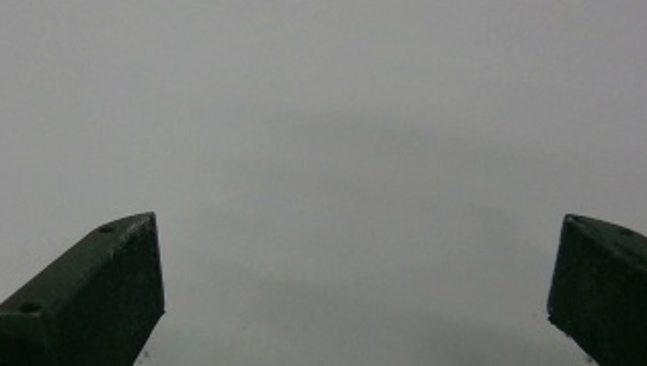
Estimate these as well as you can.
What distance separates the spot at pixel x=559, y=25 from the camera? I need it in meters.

0.200

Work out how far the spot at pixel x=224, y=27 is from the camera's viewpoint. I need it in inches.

7.9

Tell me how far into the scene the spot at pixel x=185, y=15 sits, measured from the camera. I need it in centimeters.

20.6

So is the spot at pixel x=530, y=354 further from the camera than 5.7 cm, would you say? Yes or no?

yes

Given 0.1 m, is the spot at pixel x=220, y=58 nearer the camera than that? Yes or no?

no

